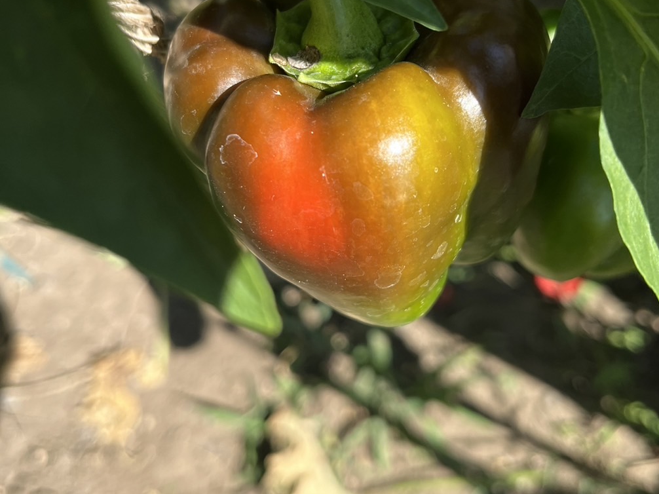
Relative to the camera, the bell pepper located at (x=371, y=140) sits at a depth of 22cm.
